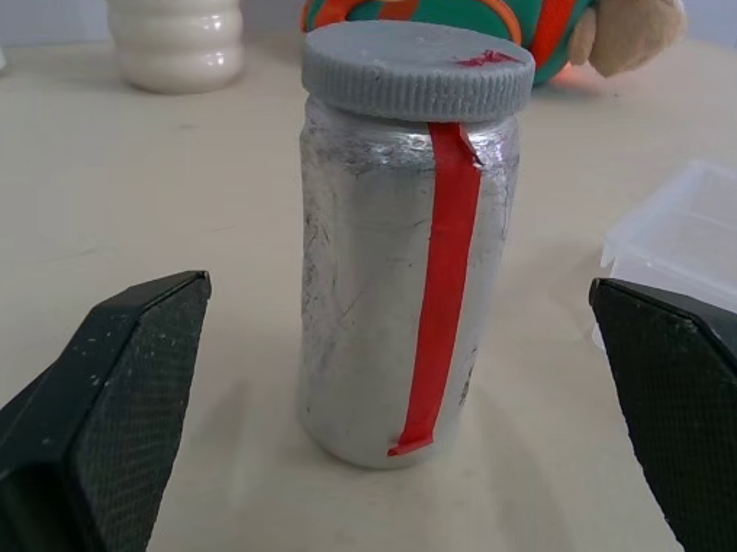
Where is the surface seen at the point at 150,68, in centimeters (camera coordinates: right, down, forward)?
(-15.6, -14.9, 39.9)

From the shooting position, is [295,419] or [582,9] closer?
[295,419]

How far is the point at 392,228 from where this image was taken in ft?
0.356

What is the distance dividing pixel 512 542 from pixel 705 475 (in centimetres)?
7.3

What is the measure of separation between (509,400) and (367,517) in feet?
0.191

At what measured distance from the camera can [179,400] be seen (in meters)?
0.086

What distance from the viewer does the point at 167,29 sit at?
15.28 inches

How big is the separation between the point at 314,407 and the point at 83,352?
8.7 centimetres

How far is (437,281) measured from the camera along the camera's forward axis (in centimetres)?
11.6

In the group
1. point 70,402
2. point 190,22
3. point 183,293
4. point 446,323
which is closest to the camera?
point 70,402

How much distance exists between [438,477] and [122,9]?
1.272 feet

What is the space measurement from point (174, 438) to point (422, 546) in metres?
0.073

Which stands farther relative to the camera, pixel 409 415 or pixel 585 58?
pixel 585 58

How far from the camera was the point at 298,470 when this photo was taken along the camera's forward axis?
0.475 ft

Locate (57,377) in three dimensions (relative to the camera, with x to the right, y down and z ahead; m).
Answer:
(-0.035, 0.012, 0.064)

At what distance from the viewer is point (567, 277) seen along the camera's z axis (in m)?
0.232

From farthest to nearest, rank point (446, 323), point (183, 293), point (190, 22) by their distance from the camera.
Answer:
point (190, 22) > point (446, 323) > point (183, 293)

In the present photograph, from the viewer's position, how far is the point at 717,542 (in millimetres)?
69

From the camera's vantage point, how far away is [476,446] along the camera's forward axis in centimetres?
15.5

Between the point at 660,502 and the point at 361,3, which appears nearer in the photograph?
the point at 660,502

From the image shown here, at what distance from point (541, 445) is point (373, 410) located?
5.2 cm

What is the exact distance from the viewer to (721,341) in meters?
0.071

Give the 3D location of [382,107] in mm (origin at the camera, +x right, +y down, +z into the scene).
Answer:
(2, -29, 98)
